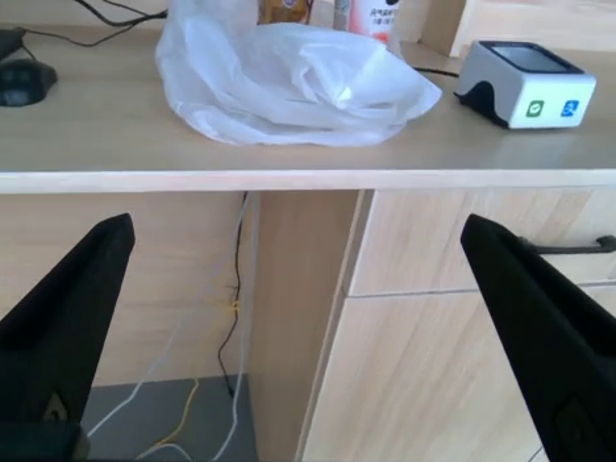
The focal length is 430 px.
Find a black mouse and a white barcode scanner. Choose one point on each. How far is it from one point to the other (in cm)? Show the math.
Black mouse: at (21, 80), depth ≈ 40.5 cm
White barcode scanner: at (527, 80), depth ≈ 42.8 cm
Offset in the image plane ≈ 49.7 cm
Depth offset = 42.8 − 40.5 = 2.3 cm
Distance = √(offset in the image plane² + depth offset²) = √(49.7² + 2.3²) = 49.8 cm
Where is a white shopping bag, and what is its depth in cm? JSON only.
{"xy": [296, 79], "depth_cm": 27.8}
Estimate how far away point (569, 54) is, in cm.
81.4
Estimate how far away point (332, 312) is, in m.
0.48
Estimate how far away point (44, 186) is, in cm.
31.1
